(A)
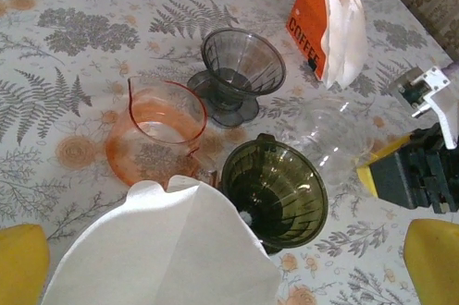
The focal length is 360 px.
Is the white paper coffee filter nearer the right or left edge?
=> left
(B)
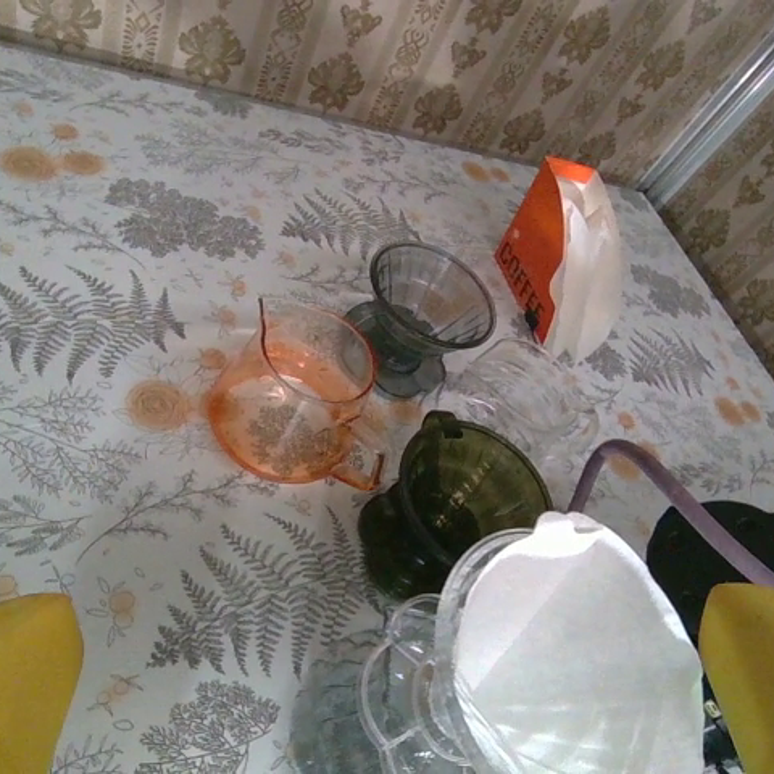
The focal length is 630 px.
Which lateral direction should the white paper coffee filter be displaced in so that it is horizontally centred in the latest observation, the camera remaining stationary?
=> left
